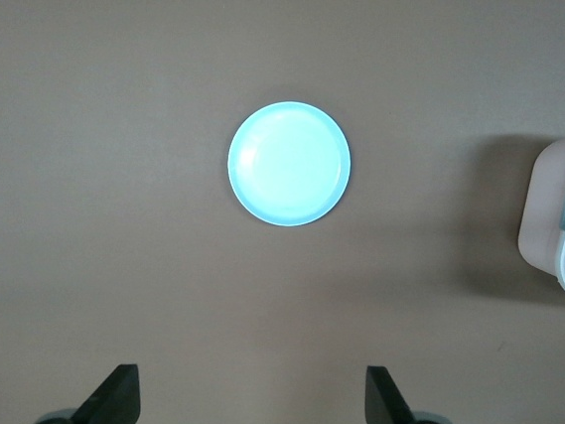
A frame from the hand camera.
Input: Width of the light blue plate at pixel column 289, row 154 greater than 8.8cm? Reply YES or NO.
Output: YES
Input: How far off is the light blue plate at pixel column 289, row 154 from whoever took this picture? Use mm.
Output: 592
